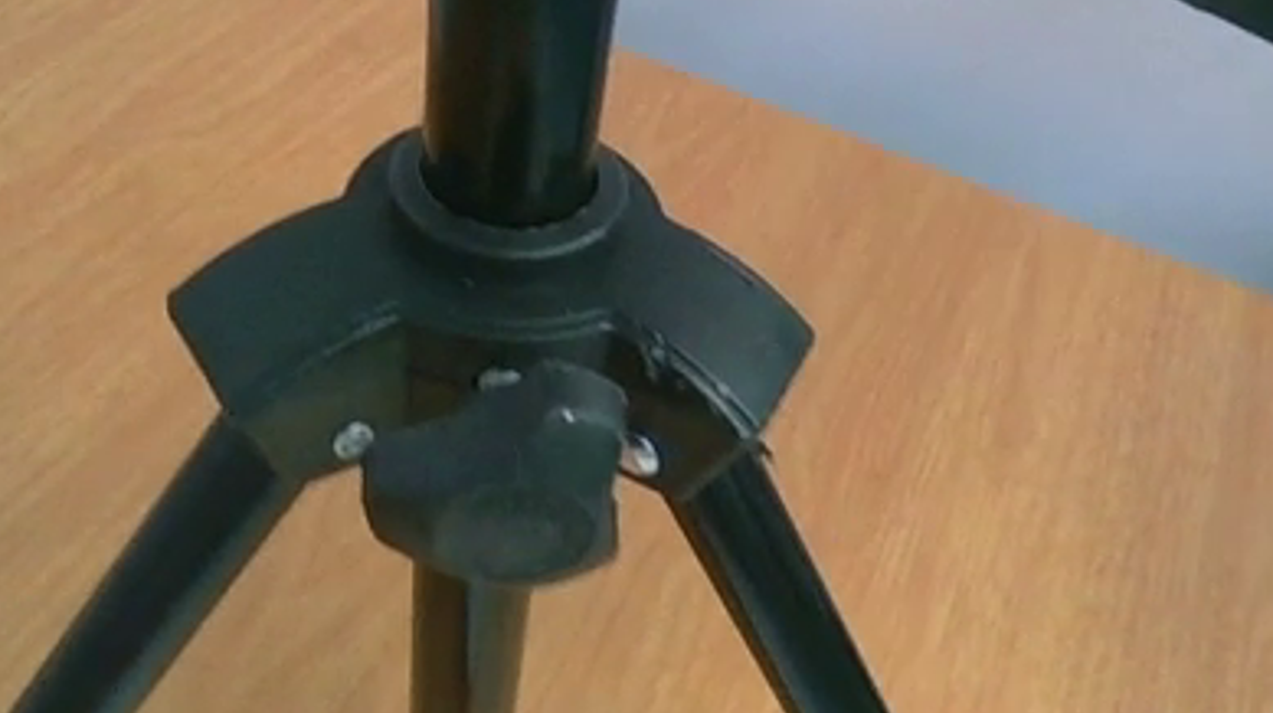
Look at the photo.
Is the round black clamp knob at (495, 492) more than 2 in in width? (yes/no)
no
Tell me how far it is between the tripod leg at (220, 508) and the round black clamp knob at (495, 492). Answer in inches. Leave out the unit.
1.6
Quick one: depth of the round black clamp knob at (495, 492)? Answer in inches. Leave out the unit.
4.7
